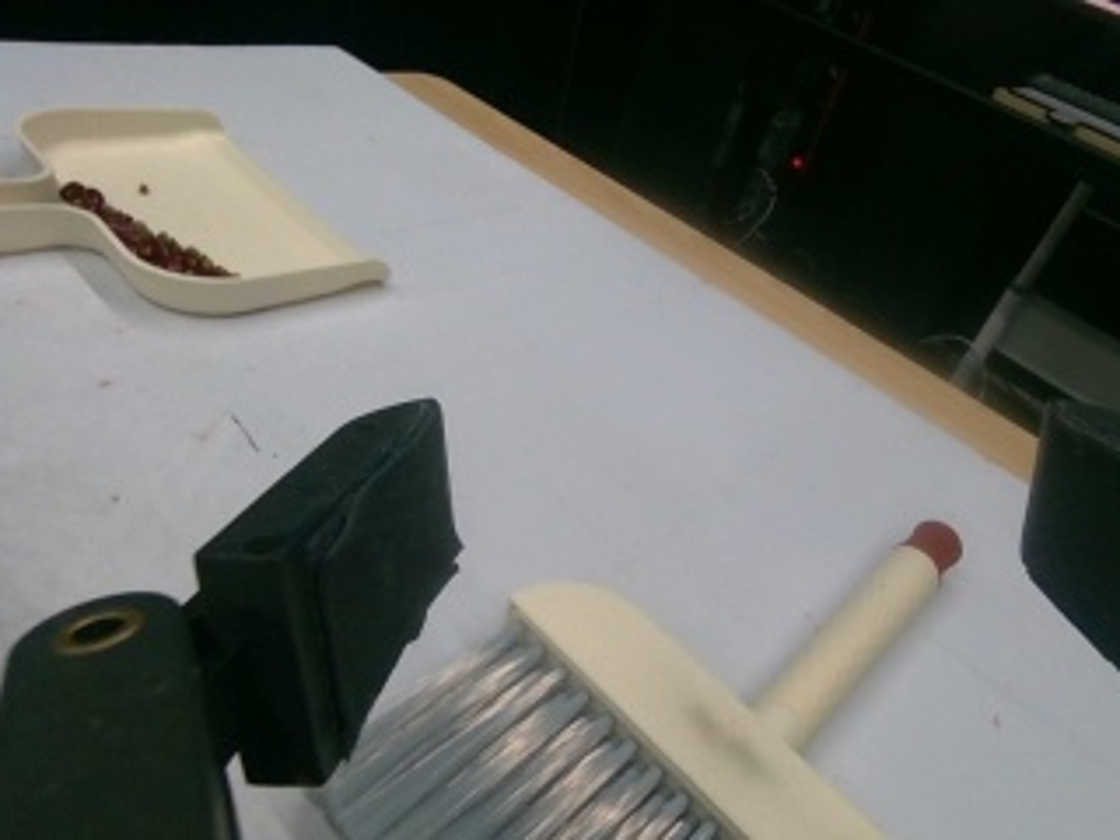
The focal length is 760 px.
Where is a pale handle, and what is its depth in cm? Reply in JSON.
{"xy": [845, 649], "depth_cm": 25.6}
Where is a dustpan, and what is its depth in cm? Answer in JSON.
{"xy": [176, 176], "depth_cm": 39.5}
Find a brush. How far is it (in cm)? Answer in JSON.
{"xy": [579, 736], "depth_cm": 20.4}
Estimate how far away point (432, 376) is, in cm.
33.3
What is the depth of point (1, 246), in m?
0.309
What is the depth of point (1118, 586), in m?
0.084
